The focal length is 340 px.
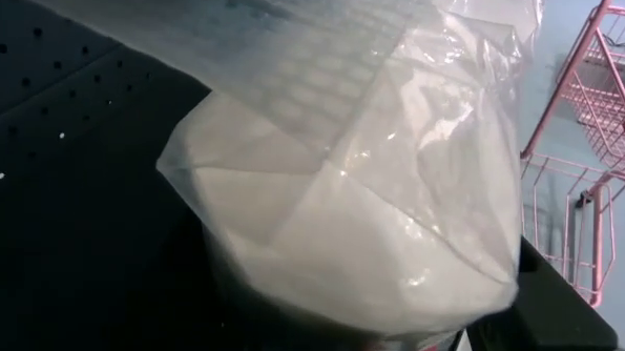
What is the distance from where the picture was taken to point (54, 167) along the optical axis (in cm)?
26.6

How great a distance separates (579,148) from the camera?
1.700 meters

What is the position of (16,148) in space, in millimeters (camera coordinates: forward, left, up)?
(249, 216, 20)

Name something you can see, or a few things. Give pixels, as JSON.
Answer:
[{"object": "pink cart", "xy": [604, 102]}]

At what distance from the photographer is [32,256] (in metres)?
0.220

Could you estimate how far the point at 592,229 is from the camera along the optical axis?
1.384 metres

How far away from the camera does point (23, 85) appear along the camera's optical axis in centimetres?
24.3

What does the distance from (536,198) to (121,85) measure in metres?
1.590

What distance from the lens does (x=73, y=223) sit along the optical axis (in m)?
0.238

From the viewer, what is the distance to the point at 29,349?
186 mm

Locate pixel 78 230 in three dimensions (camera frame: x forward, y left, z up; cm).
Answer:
(23.5, 16.2, -3.8)

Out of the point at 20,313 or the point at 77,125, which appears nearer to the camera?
the point at 20,313

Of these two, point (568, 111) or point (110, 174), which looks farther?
point (568, 111)

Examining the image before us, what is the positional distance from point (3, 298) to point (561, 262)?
1.538 m

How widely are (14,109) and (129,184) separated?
0.295ft

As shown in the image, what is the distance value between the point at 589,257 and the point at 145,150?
158.7 centimetres

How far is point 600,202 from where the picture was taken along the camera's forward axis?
4.646ft

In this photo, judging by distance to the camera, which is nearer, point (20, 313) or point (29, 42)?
point (20, 313)
